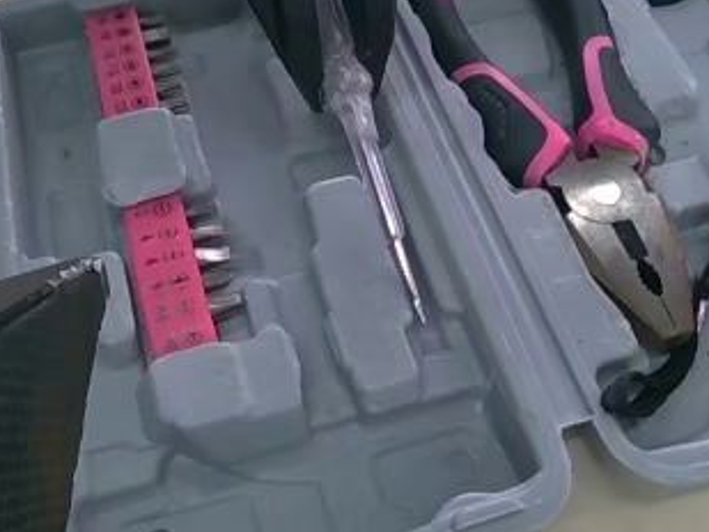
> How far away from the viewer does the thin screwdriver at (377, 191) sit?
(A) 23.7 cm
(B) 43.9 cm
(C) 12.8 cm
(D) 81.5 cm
A
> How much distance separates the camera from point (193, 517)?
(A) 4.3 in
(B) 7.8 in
B
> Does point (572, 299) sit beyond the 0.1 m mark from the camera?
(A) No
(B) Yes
B
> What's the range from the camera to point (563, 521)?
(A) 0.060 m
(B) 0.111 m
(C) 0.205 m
C
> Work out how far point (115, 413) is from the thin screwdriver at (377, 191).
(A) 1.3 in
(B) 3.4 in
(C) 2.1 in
B
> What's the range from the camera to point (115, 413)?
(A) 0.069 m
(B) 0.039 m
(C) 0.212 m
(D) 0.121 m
C
